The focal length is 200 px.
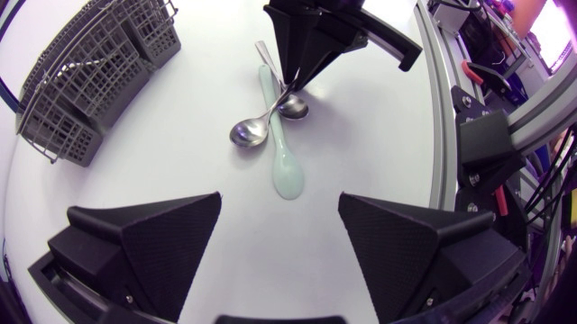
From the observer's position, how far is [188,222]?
0.072m

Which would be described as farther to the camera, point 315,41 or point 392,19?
point 392,19

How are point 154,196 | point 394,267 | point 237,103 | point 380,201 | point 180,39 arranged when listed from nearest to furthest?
1. point 394,267
2. point 380,201
3. point 154,196
4. point 237,103
5. point 180,39

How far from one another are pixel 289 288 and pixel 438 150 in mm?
197

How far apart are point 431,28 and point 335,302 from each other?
0.384 m

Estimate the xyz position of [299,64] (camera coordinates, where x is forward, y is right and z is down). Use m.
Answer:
(0.188, 0.019, -0.081)

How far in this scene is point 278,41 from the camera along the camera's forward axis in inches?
6.88

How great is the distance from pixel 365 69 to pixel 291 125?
4.69 inches

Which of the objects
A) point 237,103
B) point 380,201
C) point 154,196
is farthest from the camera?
point 237,103

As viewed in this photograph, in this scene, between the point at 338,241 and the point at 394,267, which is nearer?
the point at 394,267

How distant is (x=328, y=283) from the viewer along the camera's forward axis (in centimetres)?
13.6

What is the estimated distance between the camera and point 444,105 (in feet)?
0.568

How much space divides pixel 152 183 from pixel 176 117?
7.1cm

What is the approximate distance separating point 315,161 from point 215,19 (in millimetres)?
253

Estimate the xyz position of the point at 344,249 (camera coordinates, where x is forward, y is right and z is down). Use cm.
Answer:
(14.7, 5.3, 8.5)

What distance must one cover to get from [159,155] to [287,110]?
0.434 ft

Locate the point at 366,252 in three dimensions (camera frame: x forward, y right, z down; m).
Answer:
(0.075, 0.038, 0.046)

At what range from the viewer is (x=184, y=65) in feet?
0.716

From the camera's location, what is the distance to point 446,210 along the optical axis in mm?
127

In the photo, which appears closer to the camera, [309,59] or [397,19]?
[309,59]

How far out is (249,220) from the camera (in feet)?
0.511

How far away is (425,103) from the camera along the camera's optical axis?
0.201 meters

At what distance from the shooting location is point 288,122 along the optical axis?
18.8 centimetres
